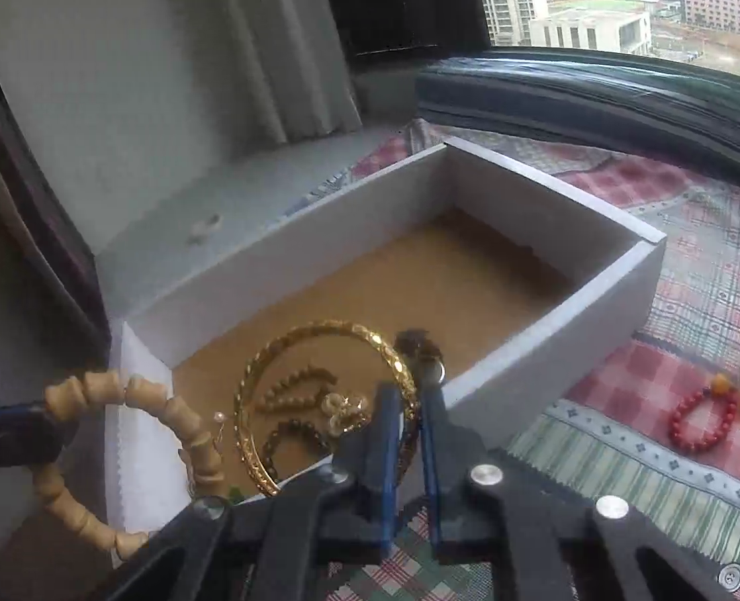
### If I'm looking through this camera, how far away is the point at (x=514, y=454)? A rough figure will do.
28 cm or so.

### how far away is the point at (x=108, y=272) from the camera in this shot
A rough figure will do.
Close to 81 cm.

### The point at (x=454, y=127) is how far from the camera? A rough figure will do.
It's about 70 cm away.

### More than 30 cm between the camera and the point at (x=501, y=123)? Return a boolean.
True

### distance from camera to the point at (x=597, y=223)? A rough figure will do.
31 cm, roughly.

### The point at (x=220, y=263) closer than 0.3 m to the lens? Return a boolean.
False

